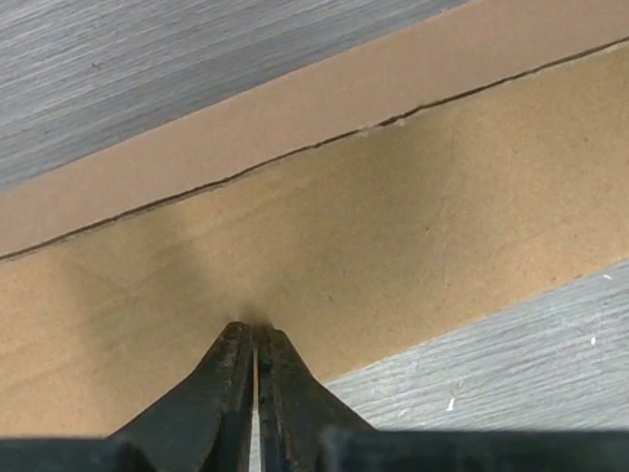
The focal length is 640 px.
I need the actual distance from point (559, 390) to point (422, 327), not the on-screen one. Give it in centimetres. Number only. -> 21.9
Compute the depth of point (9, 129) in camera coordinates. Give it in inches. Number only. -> 12.8
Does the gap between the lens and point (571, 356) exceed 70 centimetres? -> No.
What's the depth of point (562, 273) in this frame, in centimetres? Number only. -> 14.9
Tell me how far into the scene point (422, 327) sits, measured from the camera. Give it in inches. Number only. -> 5.9
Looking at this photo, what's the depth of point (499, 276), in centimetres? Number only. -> 14.9
